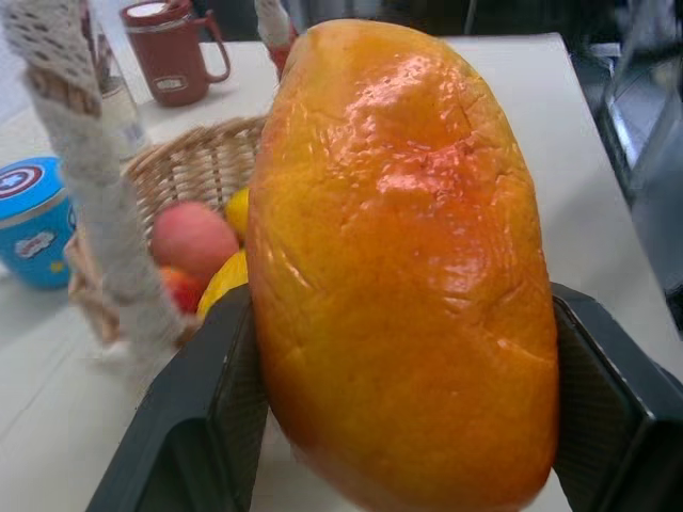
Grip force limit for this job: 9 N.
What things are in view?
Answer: Orange-yellow fruit, dark gripper jaws, wicker basket with fruit, reddish-brown mug, blue tin, white table
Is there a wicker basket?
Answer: Yes, there is.
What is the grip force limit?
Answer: The grip force limit is 9 N.
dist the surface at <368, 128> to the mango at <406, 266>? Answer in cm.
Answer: 2.5
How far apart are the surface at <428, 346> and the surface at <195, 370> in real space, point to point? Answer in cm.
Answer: 3.5
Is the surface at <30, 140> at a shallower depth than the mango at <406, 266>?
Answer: No.
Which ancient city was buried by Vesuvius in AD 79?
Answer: Pompeii
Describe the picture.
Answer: A dark gripper holds a large orange-yellow fruit over a white table, with a fruit basket, a blue tin and a reddish-brown mug behind it.
